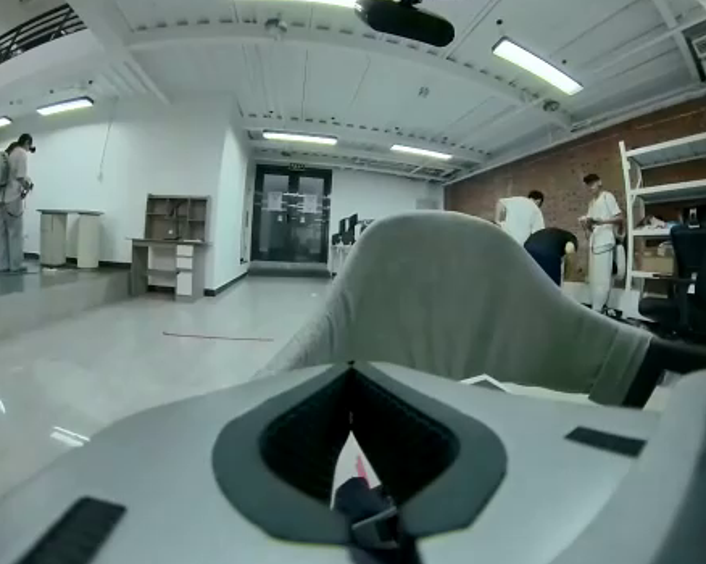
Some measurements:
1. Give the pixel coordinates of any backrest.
column 474, row 297
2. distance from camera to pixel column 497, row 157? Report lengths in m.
~4.00 meters
